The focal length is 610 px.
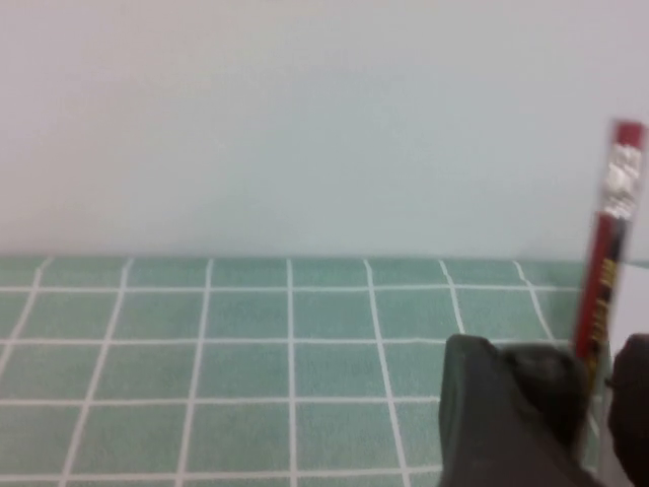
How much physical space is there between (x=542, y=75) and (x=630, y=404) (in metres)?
0.278

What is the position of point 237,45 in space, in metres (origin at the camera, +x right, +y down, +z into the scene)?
(-0.043, -0.112, 0.334)

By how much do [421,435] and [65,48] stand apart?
274 millimetres

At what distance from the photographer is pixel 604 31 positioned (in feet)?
1.106

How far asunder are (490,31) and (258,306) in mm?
203

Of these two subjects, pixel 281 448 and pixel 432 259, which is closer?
pixel 281 448

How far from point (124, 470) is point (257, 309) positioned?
0.406 feet

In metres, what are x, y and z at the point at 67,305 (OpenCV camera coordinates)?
(-0.149, 0.032, 0.367)

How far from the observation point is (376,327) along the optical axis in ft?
1.186

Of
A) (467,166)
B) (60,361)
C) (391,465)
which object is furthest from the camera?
(467,166)

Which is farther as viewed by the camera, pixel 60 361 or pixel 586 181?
pixel 586 181

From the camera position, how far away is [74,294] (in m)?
0.376

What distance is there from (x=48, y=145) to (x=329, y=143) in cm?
16.6

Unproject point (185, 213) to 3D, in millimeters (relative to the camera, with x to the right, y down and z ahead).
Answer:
(-86, -25, 396)

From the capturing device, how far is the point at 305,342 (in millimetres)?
349

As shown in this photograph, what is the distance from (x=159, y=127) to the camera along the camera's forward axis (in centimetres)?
36.1

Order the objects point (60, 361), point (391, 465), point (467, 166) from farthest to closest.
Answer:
point (467, 166), point (60, 361), point (391, 465)

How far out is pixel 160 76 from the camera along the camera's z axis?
34.3cm

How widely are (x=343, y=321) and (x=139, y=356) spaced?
0.117 m

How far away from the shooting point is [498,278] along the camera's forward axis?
0.406 m

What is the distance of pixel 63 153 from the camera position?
0.369 metres

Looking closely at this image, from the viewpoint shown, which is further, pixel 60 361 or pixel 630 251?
pixel 630 251

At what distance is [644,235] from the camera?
16.67 inches
